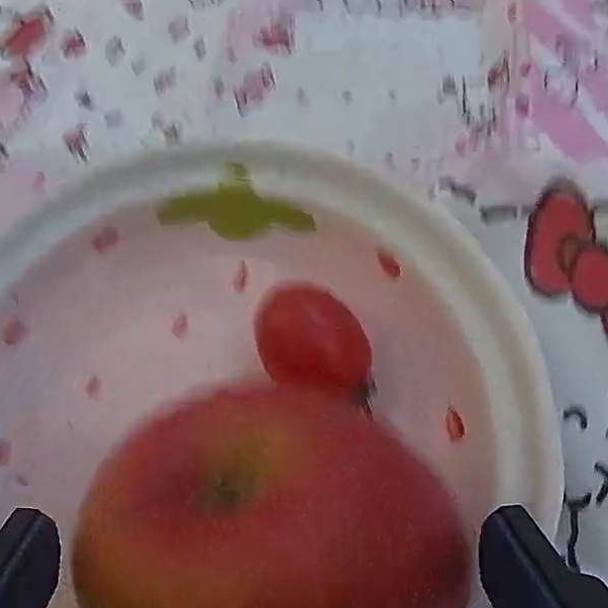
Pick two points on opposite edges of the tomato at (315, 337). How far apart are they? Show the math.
Real size ≈ 3.2 cm
Edges: (254, 327), (370, 347)
Size in pixels = sqrt((370 - 254)^2 + (347 - 327)^2) = 118 px
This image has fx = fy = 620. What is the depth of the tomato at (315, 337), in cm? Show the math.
Depth = focal length * real size / size in pixels = 620 * 3.2 / 118 = 16.8 cm
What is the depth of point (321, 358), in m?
0.160
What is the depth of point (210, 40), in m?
0.224
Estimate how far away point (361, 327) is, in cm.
16.5
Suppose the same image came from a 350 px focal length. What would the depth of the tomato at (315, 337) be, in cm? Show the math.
Depth = focal length * real size / size in pixels = 350 * 3.2 / 118 = 9.5 cm
